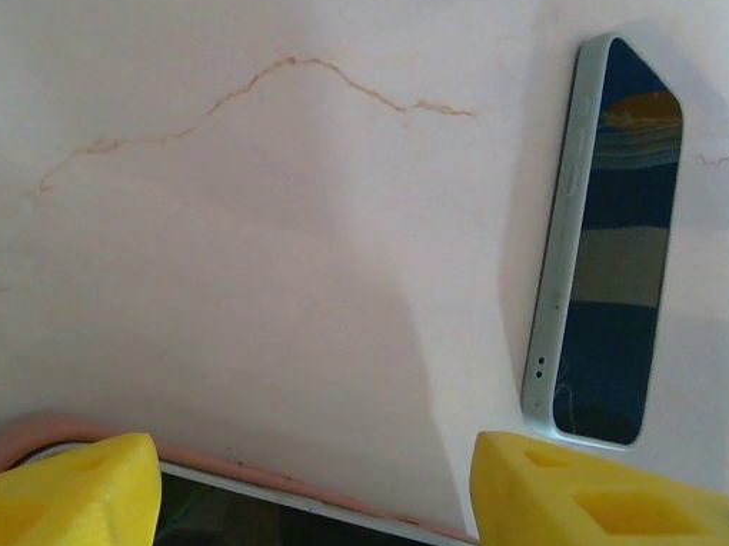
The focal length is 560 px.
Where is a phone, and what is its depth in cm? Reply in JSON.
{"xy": [601, 282], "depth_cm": 20.0}
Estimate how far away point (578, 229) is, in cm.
18.9
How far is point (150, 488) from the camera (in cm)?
8.9
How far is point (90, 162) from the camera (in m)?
0.104
